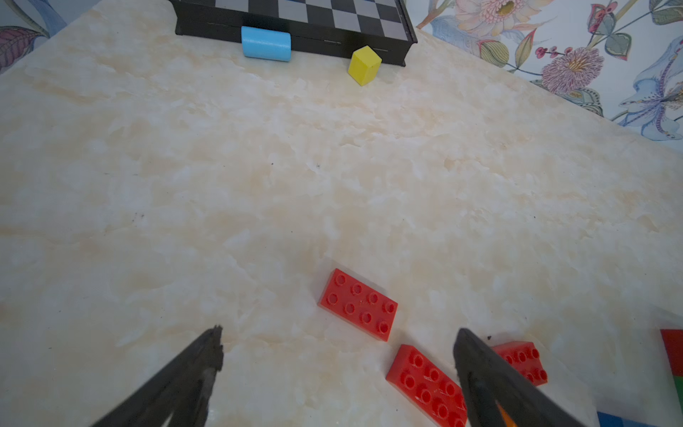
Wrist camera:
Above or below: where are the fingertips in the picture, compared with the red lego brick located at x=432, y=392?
above
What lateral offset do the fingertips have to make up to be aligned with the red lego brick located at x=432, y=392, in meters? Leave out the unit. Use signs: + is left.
-0.076
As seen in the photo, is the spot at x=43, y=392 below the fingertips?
yes
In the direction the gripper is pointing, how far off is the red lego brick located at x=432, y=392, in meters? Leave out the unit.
0.046
